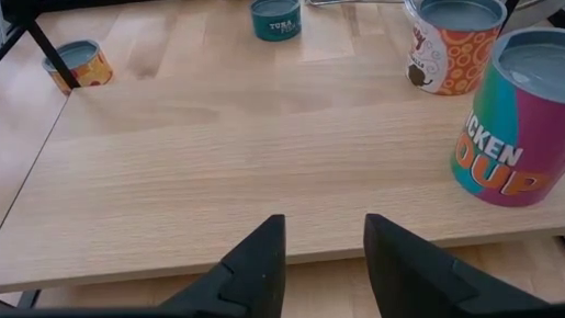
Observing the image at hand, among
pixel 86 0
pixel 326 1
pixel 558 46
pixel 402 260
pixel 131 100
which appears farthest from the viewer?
pixel 86 0

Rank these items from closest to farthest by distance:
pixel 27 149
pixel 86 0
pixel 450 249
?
pixel 450 249 → pixel 27 149 → pixel 86 0

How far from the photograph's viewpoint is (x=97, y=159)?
0.936 ft

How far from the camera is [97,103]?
1.099 feet

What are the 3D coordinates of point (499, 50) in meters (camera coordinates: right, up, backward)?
(0.116, 0.058, -0.187)

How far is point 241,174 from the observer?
0.26 m

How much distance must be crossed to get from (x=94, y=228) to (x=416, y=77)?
0.27 metres

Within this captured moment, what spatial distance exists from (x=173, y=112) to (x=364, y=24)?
283 millimetres

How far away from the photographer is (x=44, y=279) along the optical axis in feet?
0.72

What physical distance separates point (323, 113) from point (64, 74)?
24.5 centimetres

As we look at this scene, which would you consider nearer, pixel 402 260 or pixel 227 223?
pixel 402 260

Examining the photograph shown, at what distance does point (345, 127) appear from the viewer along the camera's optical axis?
0.924 ft

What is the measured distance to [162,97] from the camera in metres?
0.33

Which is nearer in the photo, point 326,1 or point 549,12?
point 549,12

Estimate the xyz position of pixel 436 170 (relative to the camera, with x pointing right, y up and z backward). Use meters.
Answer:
(0.108, -0.008, -0.245)

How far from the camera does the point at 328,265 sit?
0.826 feet

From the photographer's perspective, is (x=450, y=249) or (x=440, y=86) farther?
(x=440, y=86)

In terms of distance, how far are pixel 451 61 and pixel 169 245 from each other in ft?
0.80

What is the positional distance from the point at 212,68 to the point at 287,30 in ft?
0.35

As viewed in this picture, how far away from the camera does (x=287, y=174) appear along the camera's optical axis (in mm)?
256

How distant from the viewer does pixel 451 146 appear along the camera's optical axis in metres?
0.26

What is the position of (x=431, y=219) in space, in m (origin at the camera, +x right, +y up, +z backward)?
(0.094, -0.038, -0.219)

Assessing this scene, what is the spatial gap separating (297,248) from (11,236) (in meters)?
0.19
